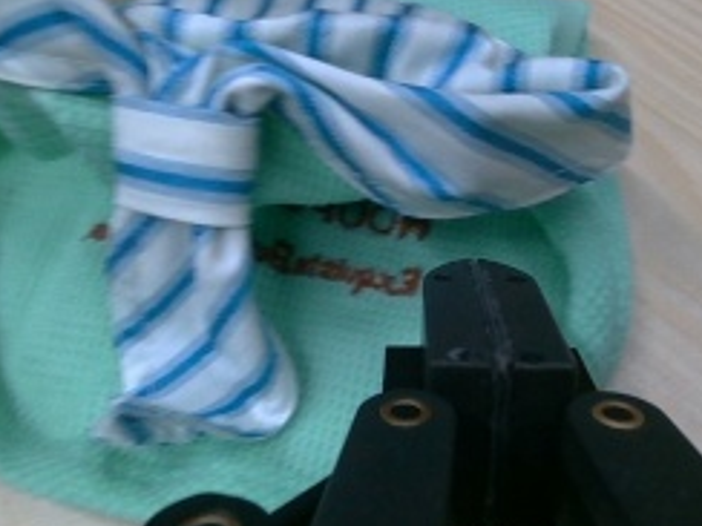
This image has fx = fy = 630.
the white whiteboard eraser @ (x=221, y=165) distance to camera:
Not in this picture.
striped cloth pixel:
(x=378, y=79)
the surface at (x=450, y=346)/the tape @ (x=441, y=288) closer to camera:
No tape in this image.
